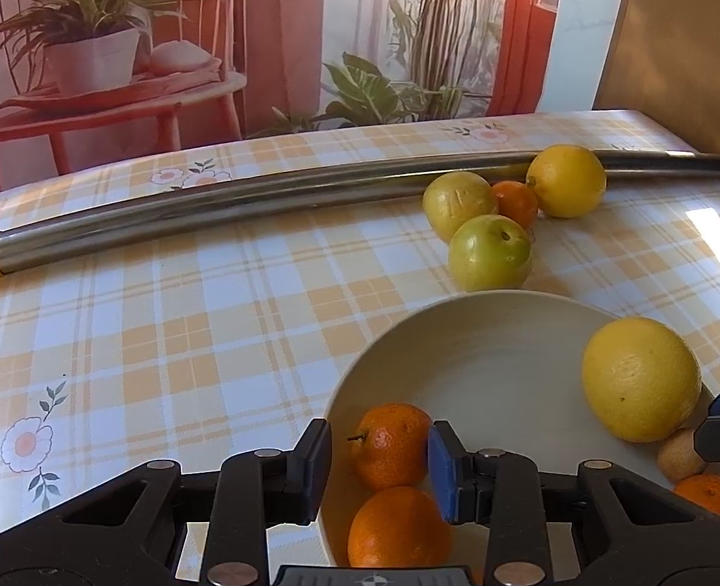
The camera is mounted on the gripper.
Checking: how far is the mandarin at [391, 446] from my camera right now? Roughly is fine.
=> 0.15 m.
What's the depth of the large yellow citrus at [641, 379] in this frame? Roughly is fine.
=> 0.17 m.
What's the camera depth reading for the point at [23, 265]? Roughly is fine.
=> 0.27 m.
